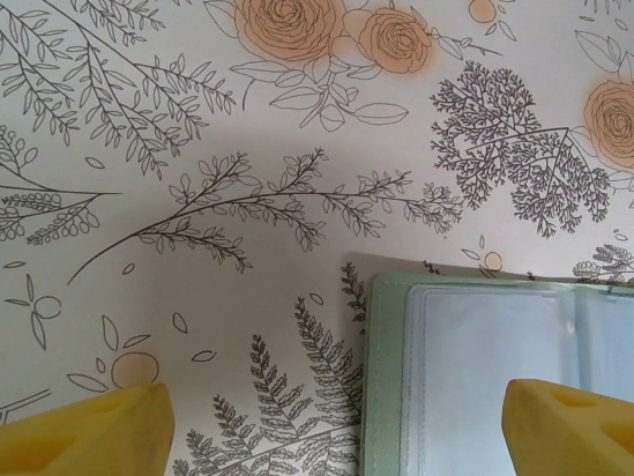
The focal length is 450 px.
Of point (469, 162) and point (150, 275), the lower depth value goes to point (150, 275).
The estimated depth of point (353, 69) from the camera is 0.162 m.
The camera is separated from point (567, 246) by 0.172 m.
Point (121, 437) has a depth from the camera of 0.074 m.
Measured in 3D, the distance from point (7, 343) to point (353, 69) is 0.139 m.
Point (121, 437) and point (396, 171) are 0.119 m apart.
